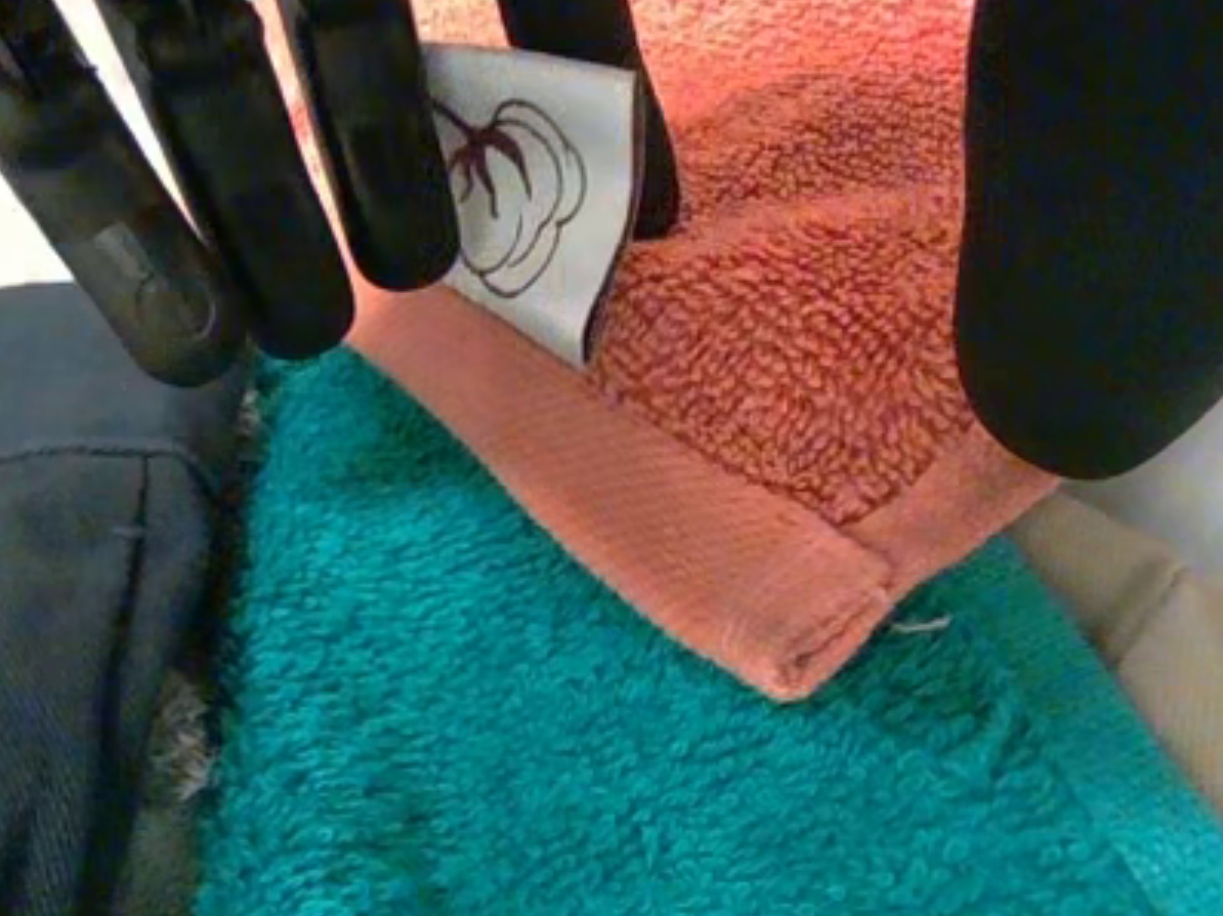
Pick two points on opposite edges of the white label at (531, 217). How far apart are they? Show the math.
Actual size ≈ 3.2 cm
Endpoints: (531, 53), (531, 336)
Size in the image = 336 − 53 = 283 px
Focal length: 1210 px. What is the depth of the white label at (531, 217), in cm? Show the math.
Distance from the camera = focal length × actual size / size in the image = 1210 × 3.2 / 283 = 13.7 cm
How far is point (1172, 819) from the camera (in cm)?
8.8
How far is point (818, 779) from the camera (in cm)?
10.3
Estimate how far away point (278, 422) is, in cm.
16.7
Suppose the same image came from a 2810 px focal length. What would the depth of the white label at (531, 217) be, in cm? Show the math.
Distance from the camera = focal length × actual size / size in the image = 2810 × 3.2 / 283 = 31.8 cm
